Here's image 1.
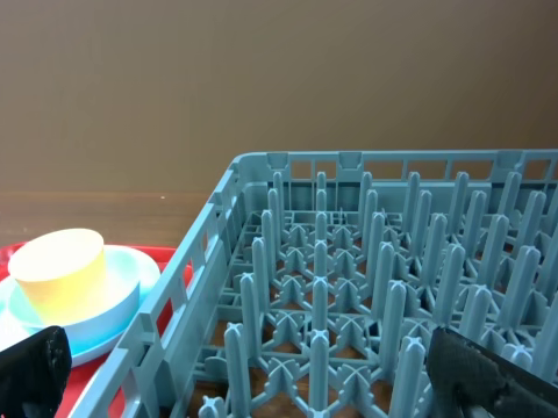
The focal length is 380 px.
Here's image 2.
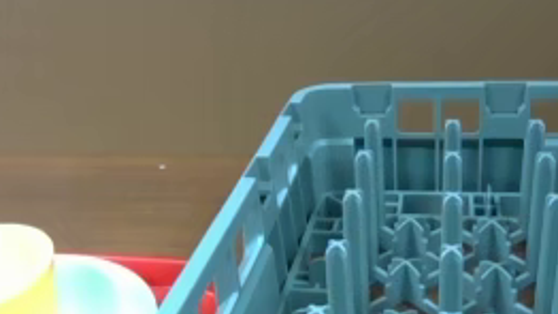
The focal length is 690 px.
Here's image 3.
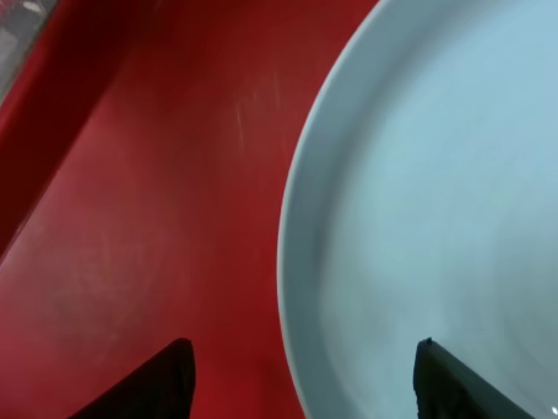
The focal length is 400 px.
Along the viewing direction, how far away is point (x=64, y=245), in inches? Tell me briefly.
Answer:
In camera coordinates, point (x=64, y=245) has a depth of 5.5 inches.
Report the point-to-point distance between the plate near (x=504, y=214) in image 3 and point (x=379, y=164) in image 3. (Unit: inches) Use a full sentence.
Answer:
The distance from the plate near (x=504, y=214) in image 3 to point (x=379, y=164) in image 3 is 1.5 inches.
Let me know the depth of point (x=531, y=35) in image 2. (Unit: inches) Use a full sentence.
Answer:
Along the camera's viewing axis, point (x=531, y=35) in image 2 is 22.3 inches out.
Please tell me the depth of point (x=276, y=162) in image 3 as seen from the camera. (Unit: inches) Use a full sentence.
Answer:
The camera sees point (x=276, y=162) in image 3 at a depth of 4.9 inches.
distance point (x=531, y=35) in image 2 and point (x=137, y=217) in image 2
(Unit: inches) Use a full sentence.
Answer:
The distance of point (x=531, y=35) in image 2 from point (x=137, y=217) in image 2 is about 14.1 inches.
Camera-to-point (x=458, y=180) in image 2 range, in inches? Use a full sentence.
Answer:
The camera sees point (x=458, y=180) in image 2 at a depth of 18.6 inches.
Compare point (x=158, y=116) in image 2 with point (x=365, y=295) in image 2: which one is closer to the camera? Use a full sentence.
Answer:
Between point (x=158, y=116) in image 2 and point (x=365, y=295) in image 2, the one that comes first in depth is point (x=365, y=295) in image 2.
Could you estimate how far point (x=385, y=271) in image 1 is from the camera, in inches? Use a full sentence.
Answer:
Point (x=385, y=271) in image 1 appears at a camera distance of 12.9 inches.
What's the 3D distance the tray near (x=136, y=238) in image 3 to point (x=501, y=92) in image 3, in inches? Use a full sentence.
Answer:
The straight-line distance between the tray near (x=136, y=238) in image 3 and point (x=501, y=92) in image 3 is 4.7 inches.
